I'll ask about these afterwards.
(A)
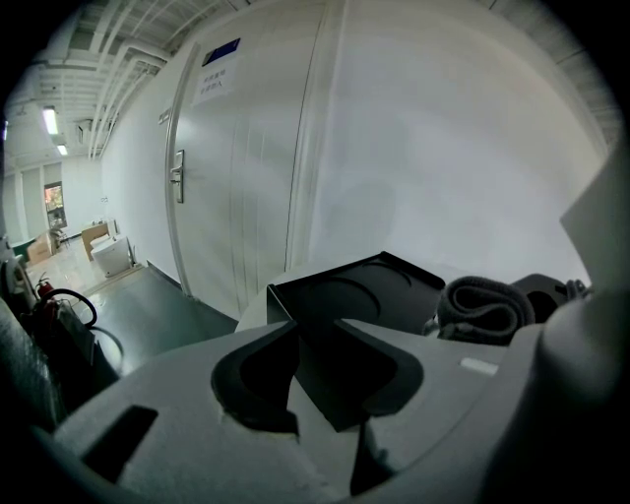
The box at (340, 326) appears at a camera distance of 0.087m.
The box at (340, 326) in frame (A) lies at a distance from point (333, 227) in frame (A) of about 0.493m.
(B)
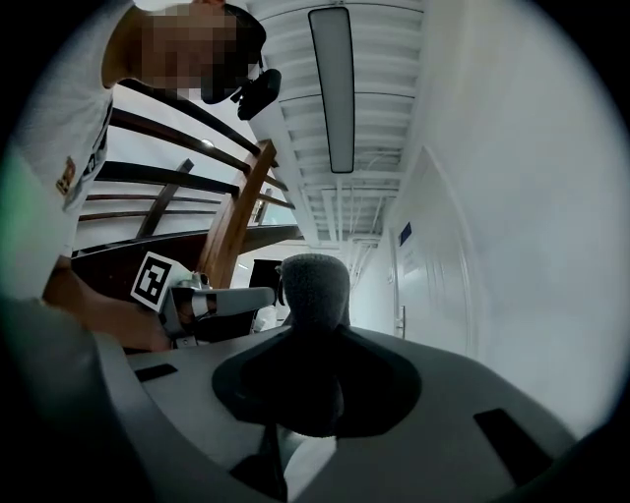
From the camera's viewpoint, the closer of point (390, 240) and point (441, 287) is point (441, 287).
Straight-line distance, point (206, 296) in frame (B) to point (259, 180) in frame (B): 1.072m.
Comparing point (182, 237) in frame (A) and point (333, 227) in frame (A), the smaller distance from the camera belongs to point (333, 227) in frame (A).
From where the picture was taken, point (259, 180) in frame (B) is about 1.005m away.
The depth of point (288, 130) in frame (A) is 0.480m.
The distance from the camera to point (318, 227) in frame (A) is 0.573m.
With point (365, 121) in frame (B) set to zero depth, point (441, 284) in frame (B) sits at -0.380m.
